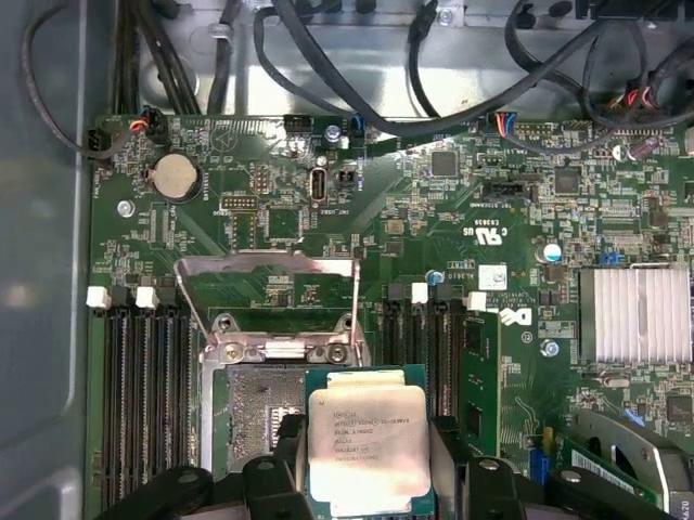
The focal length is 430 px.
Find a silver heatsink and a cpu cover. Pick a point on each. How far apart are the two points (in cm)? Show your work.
Silver heatsink: pixel (633, 314), depth ≈ 19.0 cm
Cpu cover: pixel (268, 260), depth ≈ 19.6 cm
Gap across the image ≈ 16.5 cm
Depth gap = 19.6 − 19.0 = 0.6 cm
Total distance = √(gap across the image² + depth gap²) = √(16.5² + 0.6²) = 16.5 cm
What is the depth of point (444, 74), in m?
0.21
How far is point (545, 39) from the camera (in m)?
0.22
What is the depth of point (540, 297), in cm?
19.7
